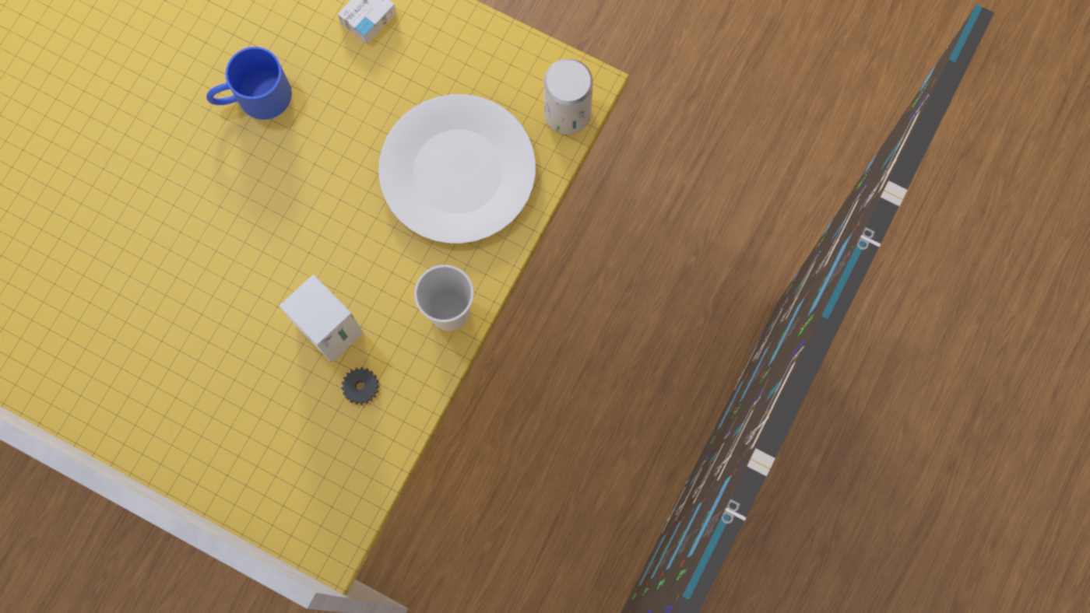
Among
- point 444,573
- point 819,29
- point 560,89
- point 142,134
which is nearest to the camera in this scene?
point 560,89

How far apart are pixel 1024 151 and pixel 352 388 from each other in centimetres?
153.0

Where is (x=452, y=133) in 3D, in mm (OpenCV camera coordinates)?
(-130, -243, 1961)

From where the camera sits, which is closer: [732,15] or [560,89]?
[560,89]

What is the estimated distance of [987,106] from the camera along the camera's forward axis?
2.753 metres

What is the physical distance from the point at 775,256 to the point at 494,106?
913 millimetres

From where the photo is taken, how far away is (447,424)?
261.7 cm

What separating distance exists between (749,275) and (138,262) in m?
1.214

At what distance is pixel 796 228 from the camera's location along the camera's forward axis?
2699mm

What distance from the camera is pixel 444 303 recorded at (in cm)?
190.5

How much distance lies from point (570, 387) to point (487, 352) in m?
0.170

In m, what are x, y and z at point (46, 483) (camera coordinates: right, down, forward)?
(-0.927, 0.329, 2.597)

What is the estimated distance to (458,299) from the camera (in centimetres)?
190.7

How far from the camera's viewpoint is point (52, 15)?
6.599ft

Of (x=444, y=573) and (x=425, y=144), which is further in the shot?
(x=444, y=573)

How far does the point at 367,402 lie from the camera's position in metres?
1.877

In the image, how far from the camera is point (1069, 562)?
2.550 metres
